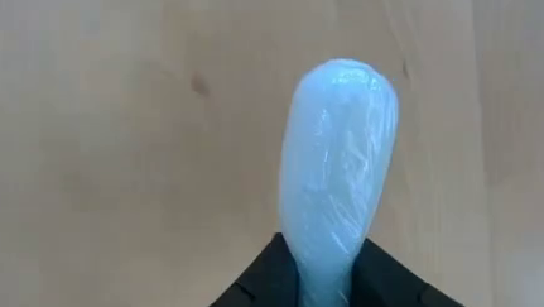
Can you tell if the wrapped roll at <337, 166> is closer to the camera than pixel <524, 154>? Return a boolean.
True
what depth is pixel <495, 168> at
In m, please. No need to be exact. Reply in plain English.
That's 0.16m.
Which has the larger depth value, pixel <130, 293> or pixel <395, 276>? Reply in plain English.
Pixel <130, 293>, it's more distant.
How far away does pixel <316, 48> sit from the point where this was shot, in m? No need to be exact. Reply in plain English.
I'd estimate 0.14m.
pixel <506, 106> further than 0.3m from cam
Return a boolean.
False
Would you say pixel <429, 229> lies more than 0.09m from where the camera is? Return a boolean.
True
